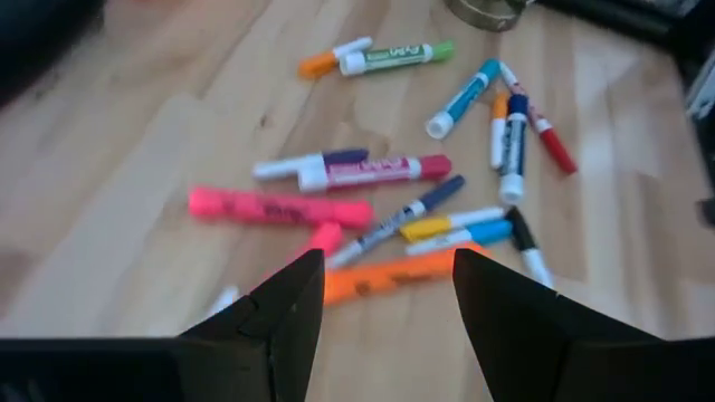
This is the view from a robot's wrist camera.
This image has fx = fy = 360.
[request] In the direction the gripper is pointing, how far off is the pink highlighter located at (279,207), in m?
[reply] Estimated 0.131 meters.
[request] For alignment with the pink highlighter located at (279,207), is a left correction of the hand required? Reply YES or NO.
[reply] YES
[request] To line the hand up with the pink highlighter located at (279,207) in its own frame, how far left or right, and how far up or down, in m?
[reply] It's 0.064 meters left and 0.029 meters down in the gripper's frame.
